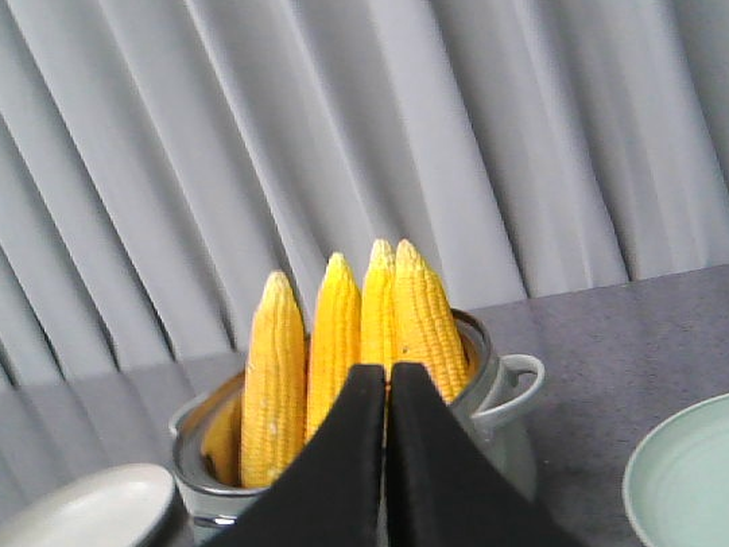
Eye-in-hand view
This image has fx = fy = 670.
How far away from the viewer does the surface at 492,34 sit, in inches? Its depth is about 29.6 inches.
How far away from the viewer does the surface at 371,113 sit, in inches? Its depth is about 33.0 inches.
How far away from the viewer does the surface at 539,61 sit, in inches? Its depth is about 28.7 inches.
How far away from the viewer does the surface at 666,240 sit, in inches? Its depth is about 30.4 inches.
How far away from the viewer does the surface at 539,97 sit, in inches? Its depth is about 29.8 inches.
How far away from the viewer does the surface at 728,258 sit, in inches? Its depth is about 29.4 inches.
